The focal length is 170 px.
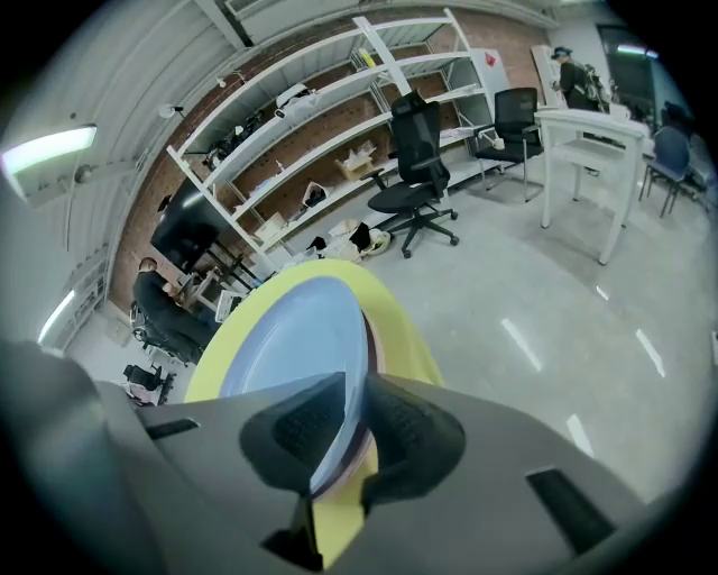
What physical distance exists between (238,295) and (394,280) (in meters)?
1.222

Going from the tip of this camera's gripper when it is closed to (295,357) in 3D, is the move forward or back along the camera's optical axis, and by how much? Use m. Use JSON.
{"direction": "forward", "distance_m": 0.057}

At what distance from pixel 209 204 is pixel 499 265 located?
2.586 meters

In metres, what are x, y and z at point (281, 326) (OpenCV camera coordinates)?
(-0.090, 0.043, 0.192)

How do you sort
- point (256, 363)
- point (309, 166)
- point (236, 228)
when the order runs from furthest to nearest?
point (309, 166) → point (236, 228) → point (256, 363)

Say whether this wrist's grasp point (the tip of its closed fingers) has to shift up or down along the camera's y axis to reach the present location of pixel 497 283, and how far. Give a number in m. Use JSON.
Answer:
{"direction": "up", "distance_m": 0.094}

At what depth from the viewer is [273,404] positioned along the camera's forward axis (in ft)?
0.221

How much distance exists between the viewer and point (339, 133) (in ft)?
4.881

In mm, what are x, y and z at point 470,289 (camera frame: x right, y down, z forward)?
(681, -9, 890)

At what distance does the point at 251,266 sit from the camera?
2.298 metres

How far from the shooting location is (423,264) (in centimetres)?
119.0

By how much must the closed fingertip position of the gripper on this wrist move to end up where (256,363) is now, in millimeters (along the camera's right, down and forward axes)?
(-117, 38, 78)

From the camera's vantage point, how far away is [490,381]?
0.573 metres

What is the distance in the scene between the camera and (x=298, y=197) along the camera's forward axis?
1.867 meters

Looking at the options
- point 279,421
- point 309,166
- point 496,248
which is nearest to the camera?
point 279,421

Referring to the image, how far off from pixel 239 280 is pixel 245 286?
35.1cm

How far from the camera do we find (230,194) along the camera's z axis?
5.310ft

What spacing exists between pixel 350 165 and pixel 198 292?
7.596ft

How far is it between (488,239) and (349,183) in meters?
1.276

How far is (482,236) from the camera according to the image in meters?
1.062

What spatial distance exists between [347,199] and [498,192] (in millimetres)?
1706

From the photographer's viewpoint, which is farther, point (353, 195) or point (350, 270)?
point (353, 195)

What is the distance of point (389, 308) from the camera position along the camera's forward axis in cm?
20.5

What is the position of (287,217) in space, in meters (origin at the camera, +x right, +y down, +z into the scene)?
(-0.869, -0.940, 1.983)

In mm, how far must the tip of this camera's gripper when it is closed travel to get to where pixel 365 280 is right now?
166

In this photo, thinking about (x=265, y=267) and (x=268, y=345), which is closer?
(x=268, y=345)

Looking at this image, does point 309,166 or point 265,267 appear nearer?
point 309,166
